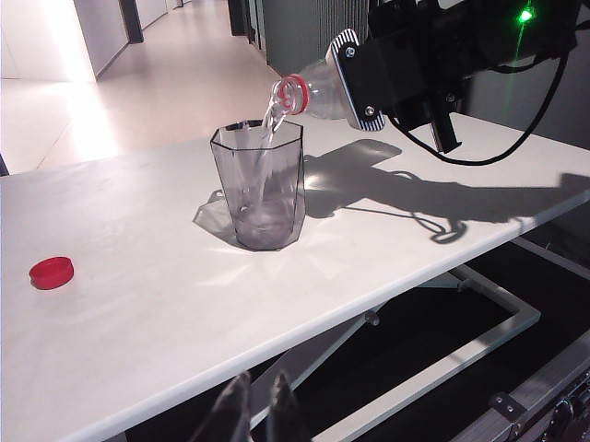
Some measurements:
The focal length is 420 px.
Are the camera and the spot at (241,308) separated by more than 80 cm? Return a boolean.
False

Pick the nearer of the spot at (245,306) and the spot at (281,241).
The spot at (245,306)

Say the depth of the spot at (13,43). I need it in cm. No need to be exact.
438 cm

Say the depth of the spot at (246,240). I need it in cm. No need to be exact.
39 cm

Which would the camera see as farther away: the spot at (53,111) or the spot at (217,180)?
The spot at (53,111)

If you measured straight from the spot at (53,111) to the spot at (245,306) with a ruler, what would you get, in cm? No need to be exact.
438 cm

